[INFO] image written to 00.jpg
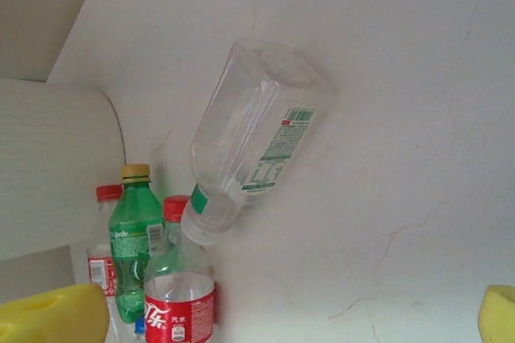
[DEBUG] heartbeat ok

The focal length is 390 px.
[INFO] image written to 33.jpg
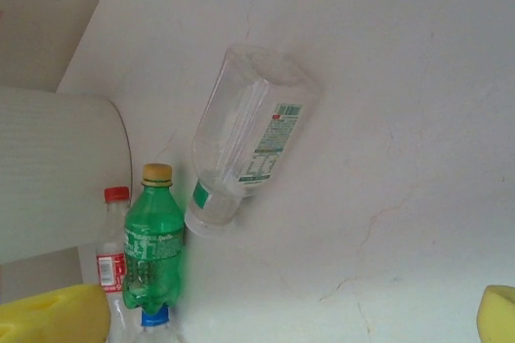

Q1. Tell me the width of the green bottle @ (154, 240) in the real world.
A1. 0.062 metres

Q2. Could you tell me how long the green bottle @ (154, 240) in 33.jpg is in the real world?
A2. 0.173 metres

